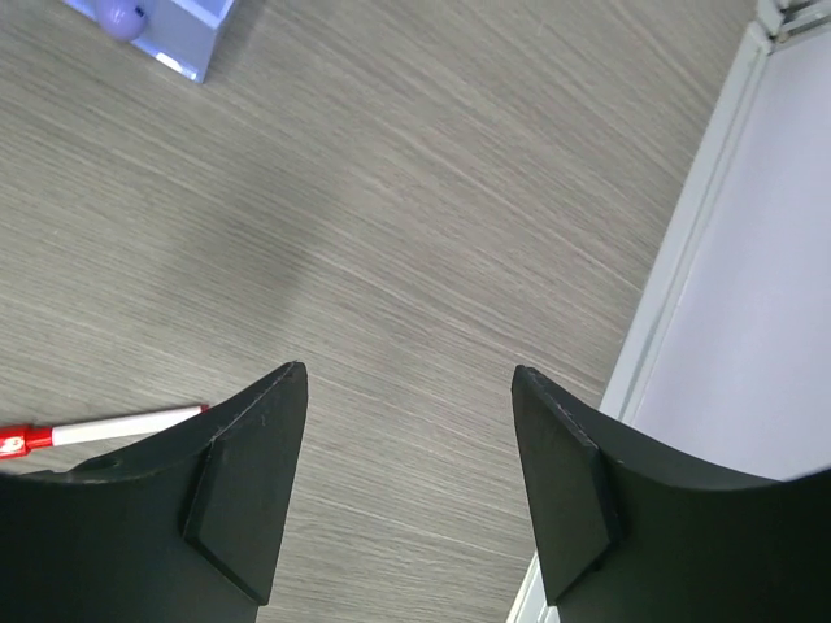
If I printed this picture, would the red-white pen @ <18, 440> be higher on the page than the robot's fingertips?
no

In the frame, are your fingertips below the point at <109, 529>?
no

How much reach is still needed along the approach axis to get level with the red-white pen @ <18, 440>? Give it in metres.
0.02

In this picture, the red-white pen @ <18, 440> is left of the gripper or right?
left

